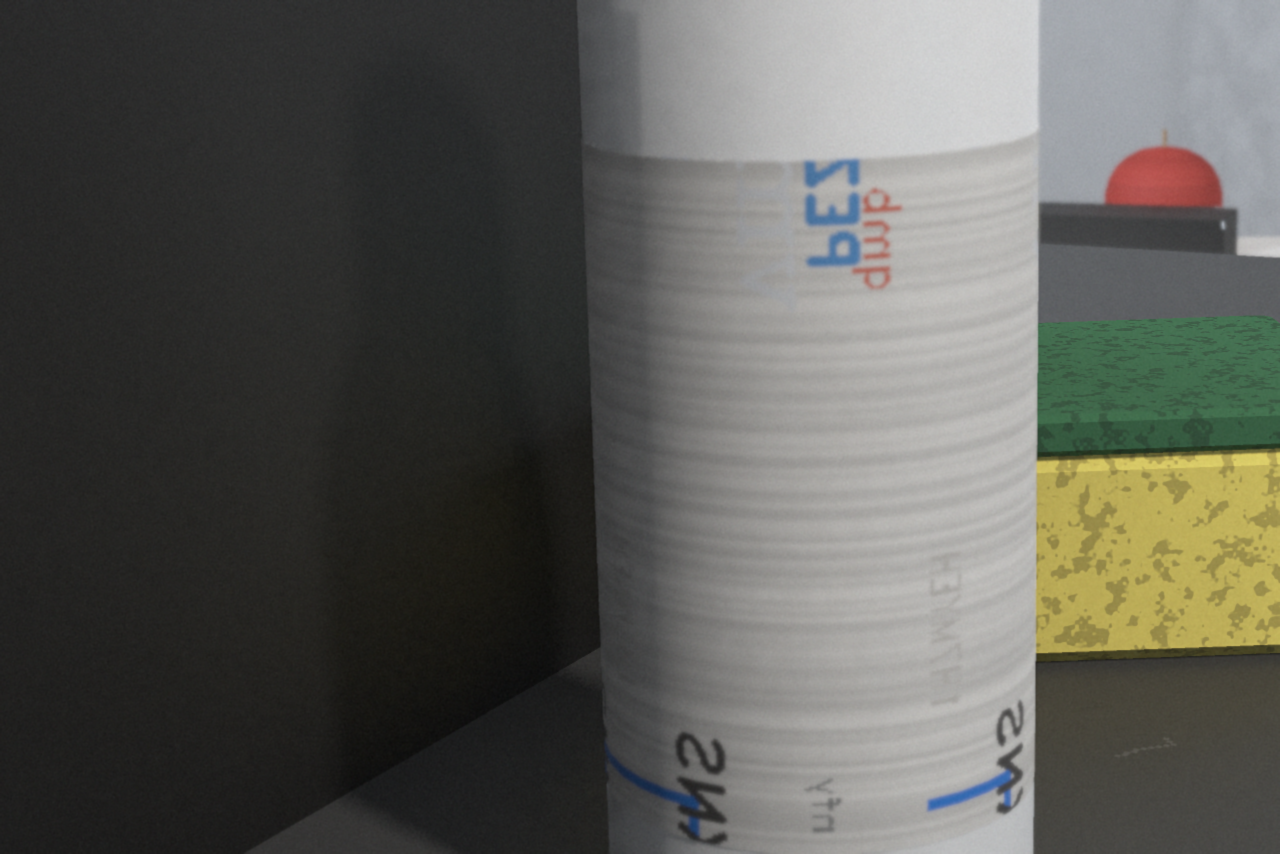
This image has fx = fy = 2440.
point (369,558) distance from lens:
30.6 cm
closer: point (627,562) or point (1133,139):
Point (627,562)
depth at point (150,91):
26.3 cm
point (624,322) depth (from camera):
24.5 cm
